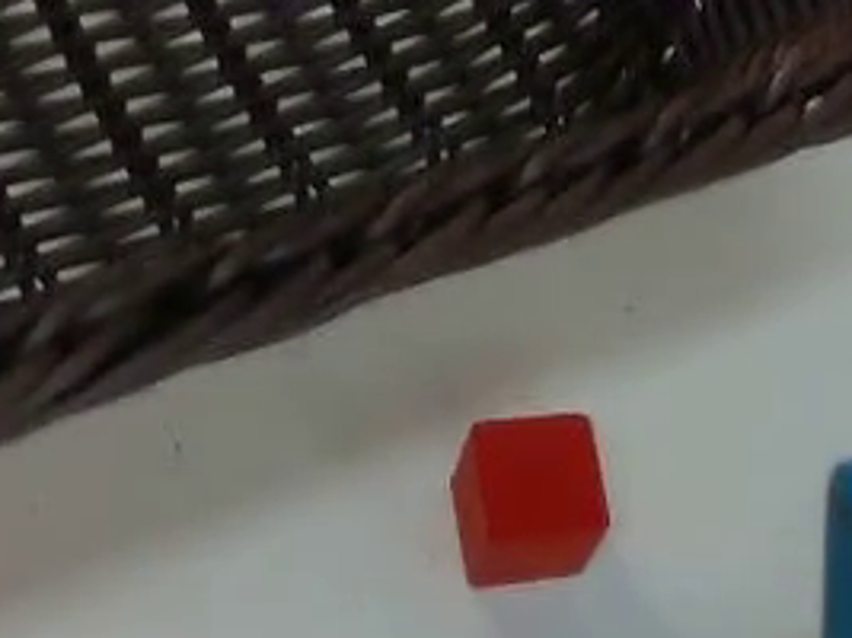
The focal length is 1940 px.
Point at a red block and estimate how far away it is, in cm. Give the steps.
Position in the image: (528, 476)
Endpoints: (519, 420), (540, 578)
Apparent size = √((540 - 519)² + (578 - 420)²) = 159 px
Real size ≈ 3.7 cm
Distance = focal length · real size / apparent size = 1940 · 3.7 / 159 = 45.1 cm
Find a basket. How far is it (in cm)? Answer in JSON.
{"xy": [11, 30], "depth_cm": 47.1}
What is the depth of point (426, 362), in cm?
46.6
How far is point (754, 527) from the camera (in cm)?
46.6
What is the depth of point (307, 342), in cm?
46.2
